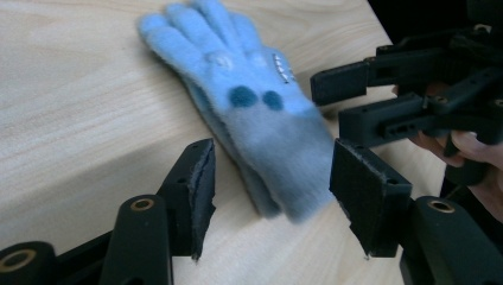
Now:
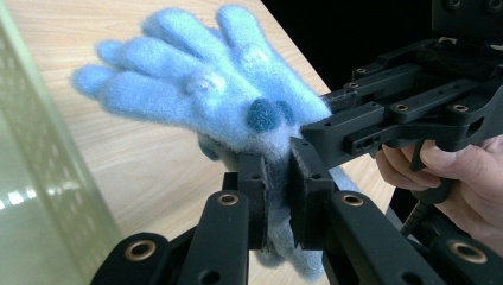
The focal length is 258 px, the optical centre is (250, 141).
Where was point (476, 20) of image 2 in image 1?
out of view
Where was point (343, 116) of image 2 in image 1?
moved
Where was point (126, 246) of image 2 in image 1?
on the gripper
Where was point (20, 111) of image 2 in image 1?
out of view
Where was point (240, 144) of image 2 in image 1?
moved
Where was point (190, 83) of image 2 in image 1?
moved
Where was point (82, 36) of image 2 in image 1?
out of view
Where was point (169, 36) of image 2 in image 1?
moved
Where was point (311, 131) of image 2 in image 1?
moved
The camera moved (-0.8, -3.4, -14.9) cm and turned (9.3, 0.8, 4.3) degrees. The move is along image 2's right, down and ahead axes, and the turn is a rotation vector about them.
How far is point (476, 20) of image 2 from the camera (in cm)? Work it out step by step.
Match in image 1: out of view, so can't triangulate
Estimated depth ≈ 13.7 cm
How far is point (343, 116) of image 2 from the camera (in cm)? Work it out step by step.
Match in image 1: it moved, so can't triangulate
Estimated depth ≈ 10.0 cm
